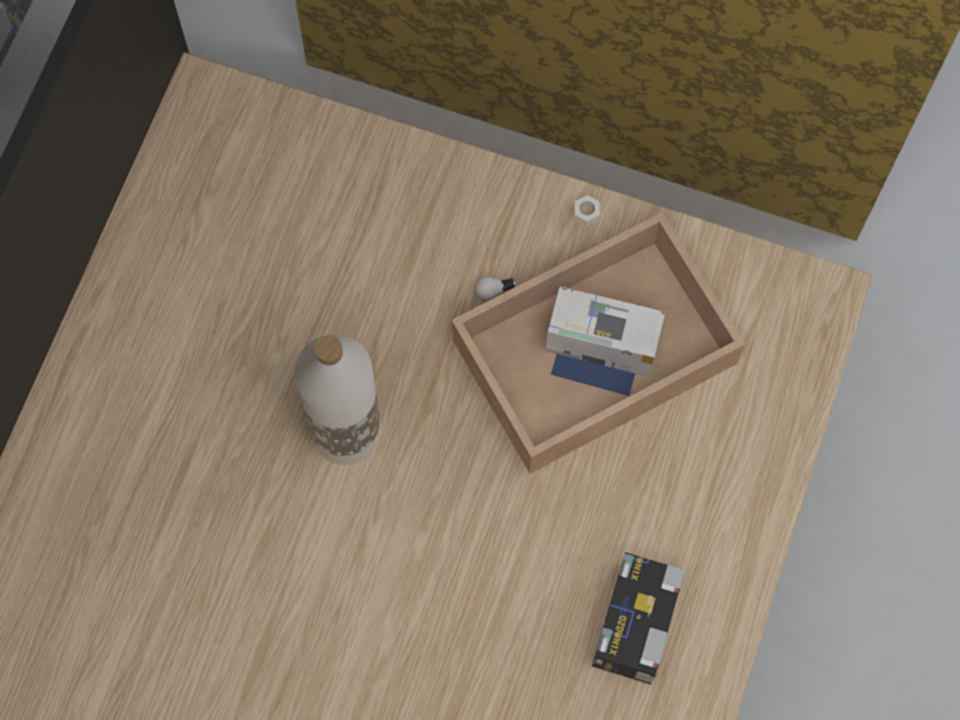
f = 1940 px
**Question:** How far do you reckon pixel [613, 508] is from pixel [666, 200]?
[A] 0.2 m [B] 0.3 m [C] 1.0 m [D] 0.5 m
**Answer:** C

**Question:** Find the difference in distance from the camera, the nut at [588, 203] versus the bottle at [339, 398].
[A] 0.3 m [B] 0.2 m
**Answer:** A

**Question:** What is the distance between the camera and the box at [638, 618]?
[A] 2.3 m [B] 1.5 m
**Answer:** A

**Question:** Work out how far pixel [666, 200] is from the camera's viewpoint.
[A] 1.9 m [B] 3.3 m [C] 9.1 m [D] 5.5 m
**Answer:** B

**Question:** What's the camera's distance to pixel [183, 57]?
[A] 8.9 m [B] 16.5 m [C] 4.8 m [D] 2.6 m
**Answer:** D

